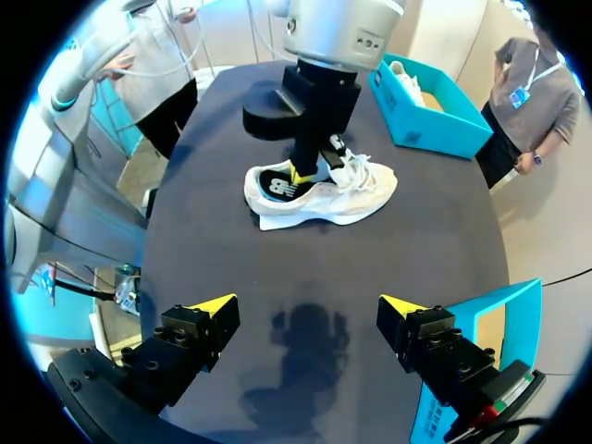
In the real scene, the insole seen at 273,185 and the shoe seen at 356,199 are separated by 14.3 centimetres, point to point.
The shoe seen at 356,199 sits 32.8 centimetres from the camera.
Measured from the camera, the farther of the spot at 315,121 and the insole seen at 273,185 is the insole seen at 273,185.
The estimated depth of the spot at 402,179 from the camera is 40.9 centimetres.
